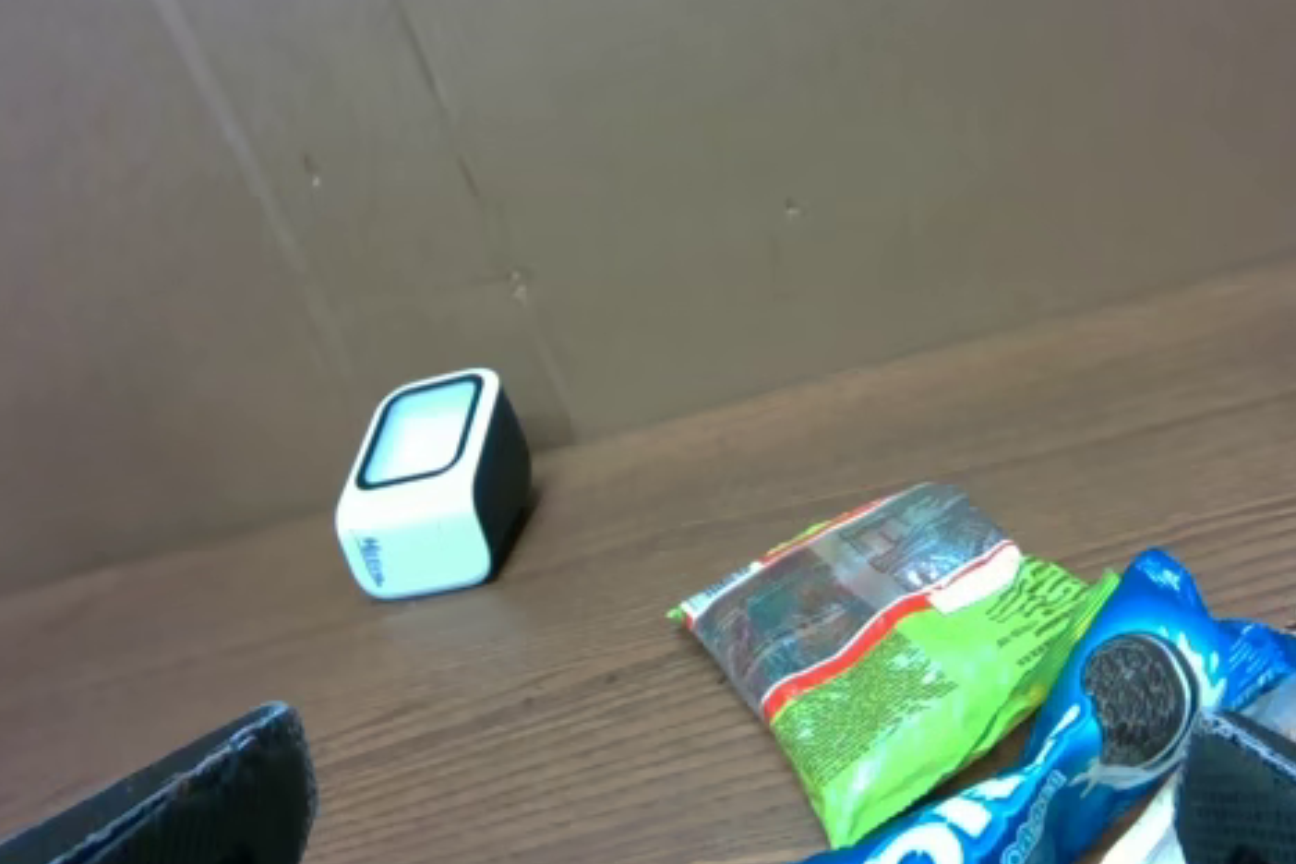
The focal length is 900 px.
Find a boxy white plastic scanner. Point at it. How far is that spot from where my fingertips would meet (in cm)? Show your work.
Where the fingertips would meet: pixel (737, 754), depth ≈ 9.5 cm
Boxy white plastic scanner: pixel (430, 508), depth ≈ 49.5 cm
Forward = object depth - fingertip depth = 49.5 - 9.5 = 40.0 cm
Right of the fingertips ≈ -17.0 cm
Down from the fingertips ≈ 1.1 cm
Distance = √(forward² + right² + down²) = √(40.0² + (-17.0)² + 1.1²) = 43.5 cm
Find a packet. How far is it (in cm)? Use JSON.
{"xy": [893, 632], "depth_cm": 33.8}
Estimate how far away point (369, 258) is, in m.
0.605
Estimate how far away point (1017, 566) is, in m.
0.349
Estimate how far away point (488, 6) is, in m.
0.536
